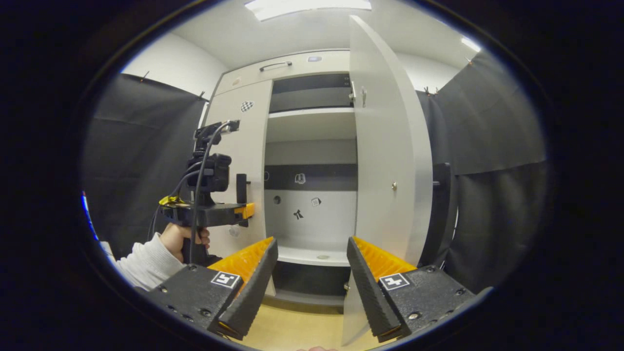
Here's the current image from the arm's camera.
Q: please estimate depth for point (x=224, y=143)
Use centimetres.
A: 40.7 centimetres.
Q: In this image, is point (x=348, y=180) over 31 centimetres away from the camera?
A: Yes.
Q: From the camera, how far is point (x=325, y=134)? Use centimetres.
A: 55.0 centimetres.
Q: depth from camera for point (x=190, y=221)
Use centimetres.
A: 18.0 centimetres.
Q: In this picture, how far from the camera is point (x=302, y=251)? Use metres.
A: 0.514 metres.
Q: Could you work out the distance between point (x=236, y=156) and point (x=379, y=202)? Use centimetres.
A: 37.9 centimetres.
